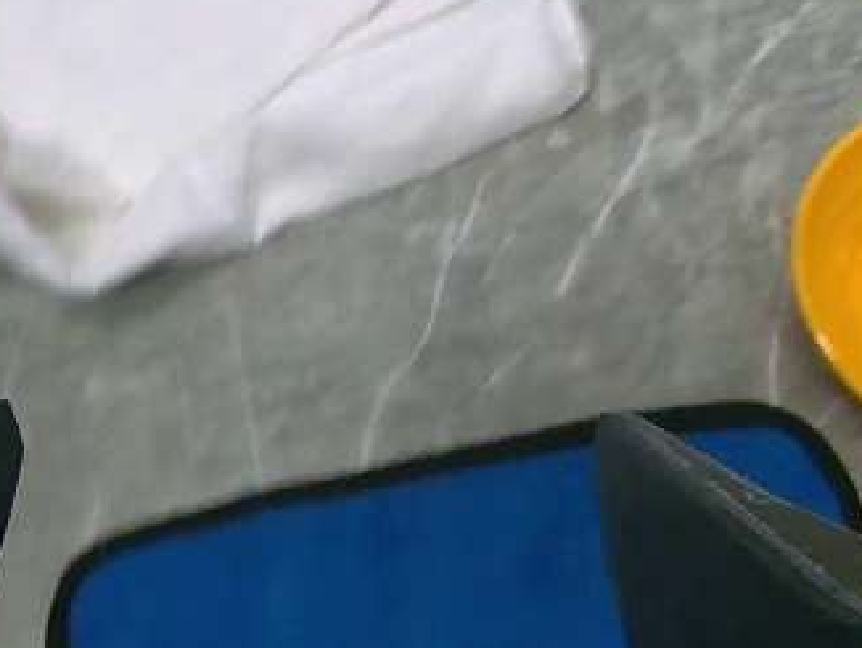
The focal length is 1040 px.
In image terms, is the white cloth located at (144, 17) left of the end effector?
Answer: Yes
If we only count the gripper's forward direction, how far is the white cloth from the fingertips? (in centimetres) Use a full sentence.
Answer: The forward offset of the white cloth from the gripper's fingertips along the gripper's pointing direction is 28.5 cm.
